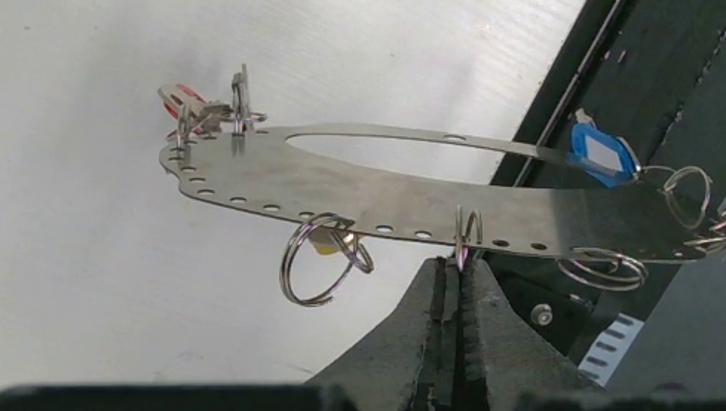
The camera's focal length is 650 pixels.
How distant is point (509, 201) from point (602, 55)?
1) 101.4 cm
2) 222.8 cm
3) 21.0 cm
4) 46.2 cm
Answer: 3
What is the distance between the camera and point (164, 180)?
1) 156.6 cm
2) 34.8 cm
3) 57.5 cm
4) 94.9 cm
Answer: 2
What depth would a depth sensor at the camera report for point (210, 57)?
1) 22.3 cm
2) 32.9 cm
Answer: 2
